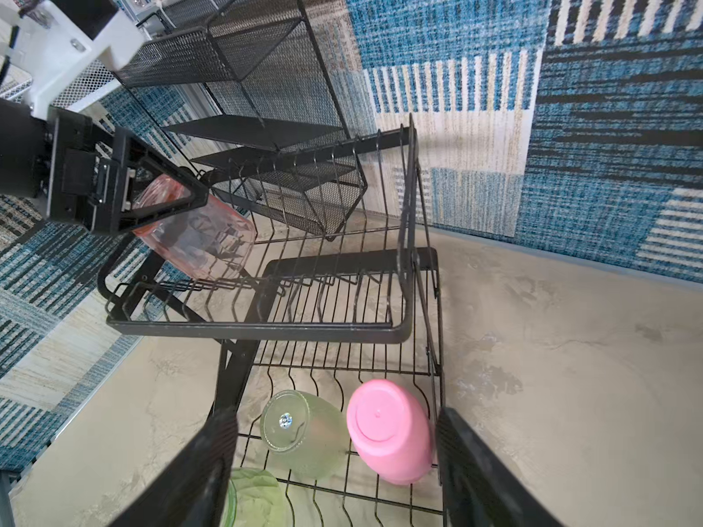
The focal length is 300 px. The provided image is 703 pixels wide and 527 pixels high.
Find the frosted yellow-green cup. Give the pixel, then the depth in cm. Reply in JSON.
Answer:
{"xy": [302, 434], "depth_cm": 27.5}

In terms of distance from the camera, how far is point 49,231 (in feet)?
1.63

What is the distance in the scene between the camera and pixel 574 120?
335 millimetres

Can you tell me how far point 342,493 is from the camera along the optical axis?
1.071ft

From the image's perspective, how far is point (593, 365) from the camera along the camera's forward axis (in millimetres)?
350

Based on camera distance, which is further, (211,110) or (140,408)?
(211,110)

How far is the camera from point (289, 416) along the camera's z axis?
11.35 inches

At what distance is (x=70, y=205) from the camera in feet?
0.59

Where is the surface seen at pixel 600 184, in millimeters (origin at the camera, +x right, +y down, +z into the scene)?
(295, -88, 368)

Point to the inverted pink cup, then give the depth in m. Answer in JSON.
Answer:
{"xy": [389, 434], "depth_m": 0.249}

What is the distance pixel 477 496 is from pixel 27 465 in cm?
80.5

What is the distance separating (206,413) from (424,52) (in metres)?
0.56

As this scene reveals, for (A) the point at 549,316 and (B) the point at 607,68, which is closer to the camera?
(B) the point at 607,68

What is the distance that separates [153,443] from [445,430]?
53.7 centimetres

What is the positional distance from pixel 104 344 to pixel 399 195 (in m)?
0.69

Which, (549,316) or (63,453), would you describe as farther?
(63,453)

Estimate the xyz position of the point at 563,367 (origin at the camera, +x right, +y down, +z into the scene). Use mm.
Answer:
(244, 112, 357)

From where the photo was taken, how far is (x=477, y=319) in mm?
417

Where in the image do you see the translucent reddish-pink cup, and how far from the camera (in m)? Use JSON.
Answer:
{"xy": [201, 237], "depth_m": 0.274}

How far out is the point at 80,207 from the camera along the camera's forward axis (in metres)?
0.18
